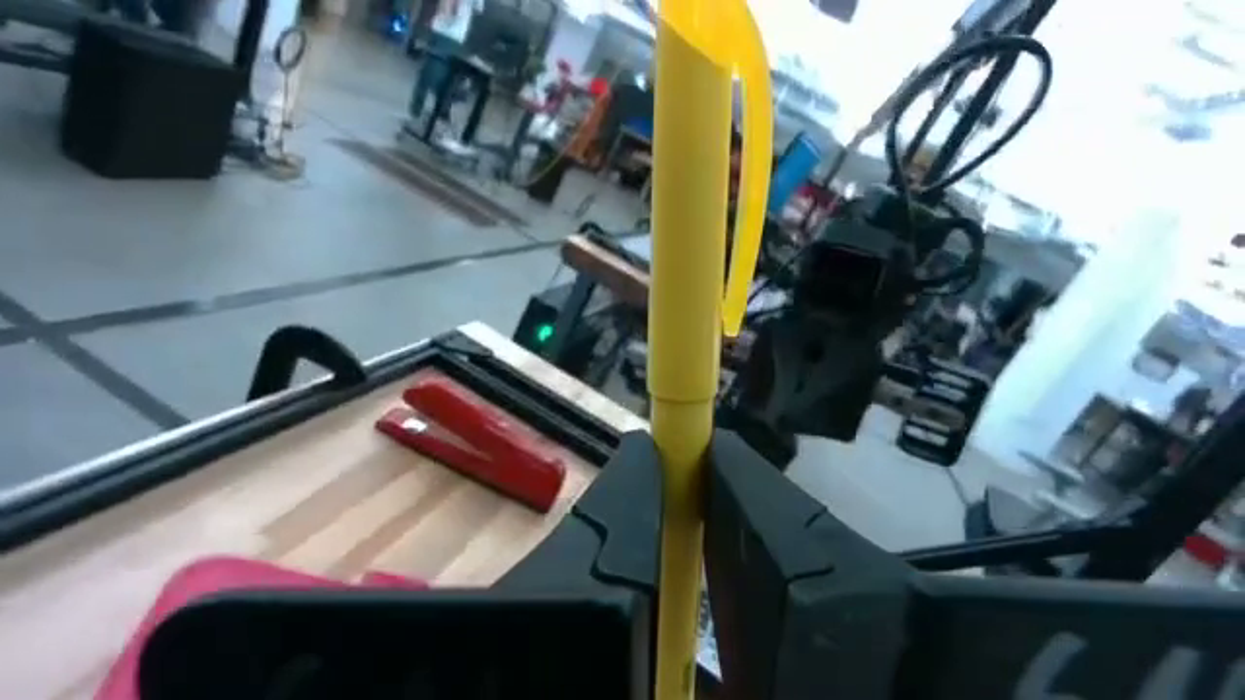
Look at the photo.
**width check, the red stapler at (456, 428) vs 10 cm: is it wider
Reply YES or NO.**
NO

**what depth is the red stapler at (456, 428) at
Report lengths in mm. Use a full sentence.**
The red stapler at (456, 428) has a depth from the camera of 585 mm.

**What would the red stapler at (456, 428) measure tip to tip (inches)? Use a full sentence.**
Measured along its longest side, the red stapler at (456, 428) is about 6.5 in.

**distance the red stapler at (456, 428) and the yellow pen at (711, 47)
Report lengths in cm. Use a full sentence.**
The yellow pen at (711, 47) lies at a distance from the red stapler at (456, 428) of about 54.3 cm.

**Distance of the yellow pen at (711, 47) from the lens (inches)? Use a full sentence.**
The range from the camera to the yellow pen at (711, 47) is 3.2 in.

